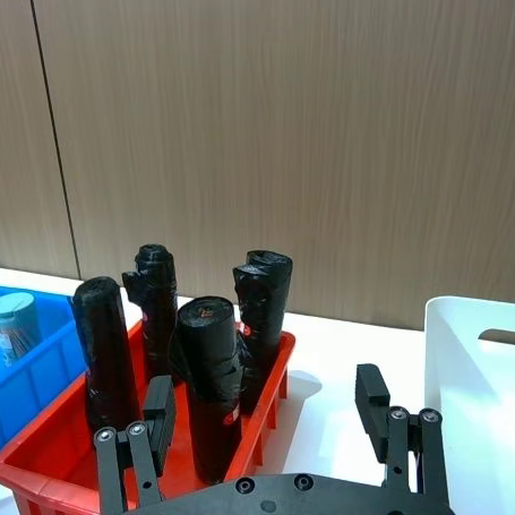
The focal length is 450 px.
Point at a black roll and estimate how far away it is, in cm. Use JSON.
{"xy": [112, 402], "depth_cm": 39.1}
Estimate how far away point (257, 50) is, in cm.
54.3
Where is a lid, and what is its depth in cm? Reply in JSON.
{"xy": [11, 305], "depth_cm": 50.5}
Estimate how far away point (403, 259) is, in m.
0.579
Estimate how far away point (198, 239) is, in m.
0.661
